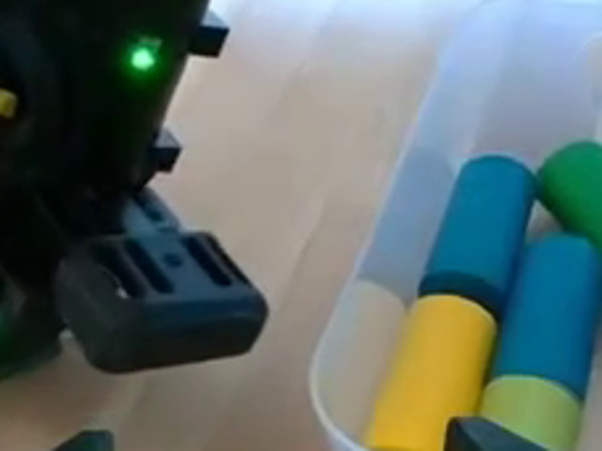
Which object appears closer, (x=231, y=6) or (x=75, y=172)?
(x=75, y=172)

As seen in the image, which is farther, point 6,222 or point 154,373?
point 154,373

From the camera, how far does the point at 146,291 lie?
0.220 meters

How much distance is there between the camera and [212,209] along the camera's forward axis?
0.381 metres

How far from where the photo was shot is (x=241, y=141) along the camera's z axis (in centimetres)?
41.3

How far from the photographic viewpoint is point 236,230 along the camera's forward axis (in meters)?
0.370

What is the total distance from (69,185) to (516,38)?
18.2cm

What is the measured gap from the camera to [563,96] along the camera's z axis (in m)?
0.368

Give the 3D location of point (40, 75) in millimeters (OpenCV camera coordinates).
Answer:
(-70, -40, 224)

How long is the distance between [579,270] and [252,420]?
0.397 feet

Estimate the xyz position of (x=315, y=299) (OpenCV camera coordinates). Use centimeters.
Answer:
(0.4, 2.9, 33.9)

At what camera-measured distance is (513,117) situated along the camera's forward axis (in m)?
0.376

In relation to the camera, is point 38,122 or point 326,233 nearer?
point 38,122

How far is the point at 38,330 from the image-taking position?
29.4 cm

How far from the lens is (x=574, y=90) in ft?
1.196

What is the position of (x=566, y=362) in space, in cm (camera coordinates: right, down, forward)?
(7.9, 4.3, 27.2)

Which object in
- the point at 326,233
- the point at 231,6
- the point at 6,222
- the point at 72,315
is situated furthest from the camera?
the point at 231,6

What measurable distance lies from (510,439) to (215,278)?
148mm

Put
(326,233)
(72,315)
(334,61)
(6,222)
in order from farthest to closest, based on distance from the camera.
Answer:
(334,61) → (326,233) → (6,222) → (72,315)

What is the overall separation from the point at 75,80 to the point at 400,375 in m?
0.133

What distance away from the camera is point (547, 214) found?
1.139 ft

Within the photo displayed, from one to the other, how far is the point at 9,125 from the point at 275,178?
0.177 meters

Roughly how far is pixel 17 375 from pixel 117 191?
0.112 metres
